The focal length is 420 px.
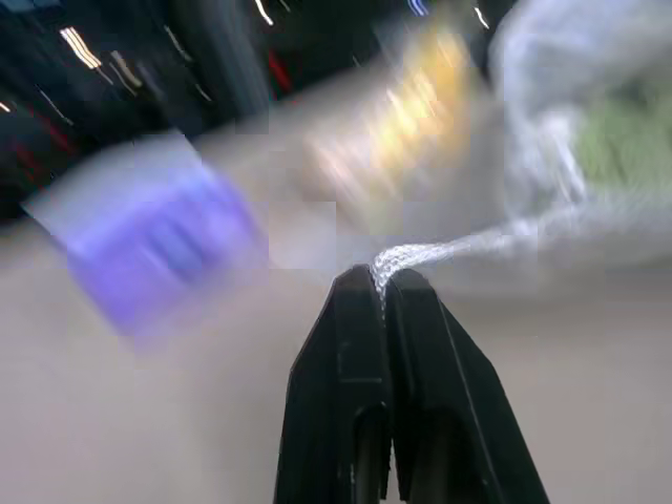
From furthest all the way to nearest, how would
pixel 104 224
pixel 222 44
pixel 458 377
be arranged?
pixel 222 44, pixel 104 224, pixel 458 377

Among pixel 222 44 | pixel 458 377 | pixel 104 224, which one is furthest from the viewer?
pixel 222 44

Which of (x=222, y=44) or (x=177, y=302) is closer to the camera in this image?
(x=177, y=302)

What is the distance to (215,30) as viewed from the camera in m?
0.807

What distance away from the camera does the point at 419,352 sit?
63 mm

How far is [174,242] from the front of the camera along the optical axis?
29.2cm

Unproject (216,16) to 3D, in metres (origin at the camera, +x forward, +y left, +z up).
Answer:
(0.792, 0.230, 0.459)

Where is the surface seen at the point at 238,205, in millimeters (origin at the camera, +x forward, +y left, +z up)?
(313, 73, 36)

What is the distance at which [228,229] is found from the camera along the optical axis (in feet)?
1.031

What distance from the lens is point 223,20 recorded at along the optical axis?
78.9cm

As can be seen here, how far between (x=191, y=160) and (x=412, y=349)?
286mm

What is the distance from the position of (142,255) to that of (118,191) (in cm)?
5.1

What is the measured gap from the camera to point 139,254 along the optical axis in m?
0.280

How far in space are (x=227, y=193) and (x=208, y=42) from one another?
0.659m

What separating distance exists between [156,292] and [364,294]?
0.259m

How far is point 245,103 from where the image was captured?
84.2cm

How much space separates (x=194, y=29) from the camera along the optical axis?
0.817m

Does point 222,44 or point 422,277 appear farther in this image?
point 222,44

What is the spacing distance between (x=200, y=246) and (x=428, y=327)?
0.867ft

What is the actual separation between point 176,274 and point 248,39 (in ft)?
2.171

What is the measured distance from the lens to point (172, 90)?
0.854m

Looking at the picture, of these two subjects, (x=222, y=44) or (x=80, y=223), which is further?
(x=222, y=44)

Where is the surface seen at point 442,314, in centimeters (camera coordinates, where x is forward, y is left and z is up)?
(7.1, -1.8, -1.1)
